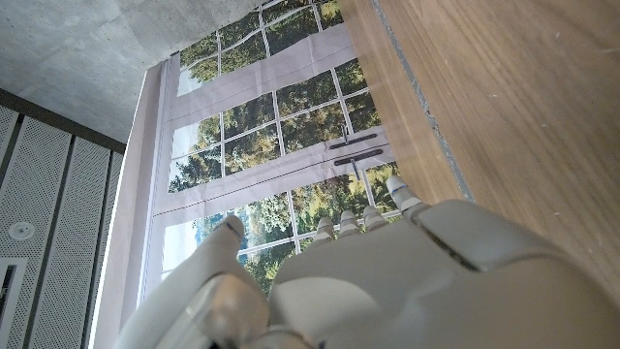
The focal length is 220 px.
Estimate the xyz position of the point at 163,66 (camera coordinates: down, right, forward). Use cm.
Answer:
(-45.2, -61.3, 93.0)

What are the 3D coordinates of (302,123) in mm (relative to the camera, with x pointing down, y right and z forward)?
(-151, -7, 623)

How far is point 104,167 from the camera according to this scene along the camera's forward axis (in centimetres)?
127.4

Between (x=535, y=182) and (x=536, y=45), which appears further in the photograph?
(x=535, y=182)

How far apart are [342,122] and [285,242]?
330mm

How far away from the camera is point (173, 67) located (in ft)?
2.97

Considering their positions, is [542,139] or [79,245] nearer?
[542,139]

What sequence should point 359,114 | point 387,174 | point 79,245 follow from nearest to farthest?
1. point 387,174
2. point 359,114
3. point 79,245

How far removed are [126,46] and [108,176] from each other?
2.428 ft

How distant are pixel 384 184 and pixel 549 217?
37.4cm

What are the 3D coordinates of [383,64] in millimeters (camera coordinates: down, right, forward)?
(-202, 148, 409)

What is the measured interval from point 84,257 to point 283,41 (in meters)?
1.30

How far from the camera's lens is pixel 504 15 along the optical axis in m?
0.13

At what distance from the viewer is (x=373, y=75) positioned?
0.51 meters

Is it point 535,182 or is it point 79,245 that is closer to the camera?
point 535,182

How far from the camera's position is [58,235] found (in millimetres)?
997

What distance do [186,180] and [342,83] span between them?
550 mm

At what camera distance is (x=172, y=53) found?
0.96m

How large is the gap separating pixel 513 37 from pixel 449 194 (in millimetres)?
188

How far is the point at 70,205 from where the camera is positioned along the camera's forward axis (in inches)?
42.13

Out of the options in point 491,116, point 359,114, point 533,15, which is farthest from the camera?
point 359,114

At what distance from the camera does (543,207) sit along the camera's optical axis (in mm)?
141

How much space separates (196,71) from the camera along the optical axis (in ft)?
2.79
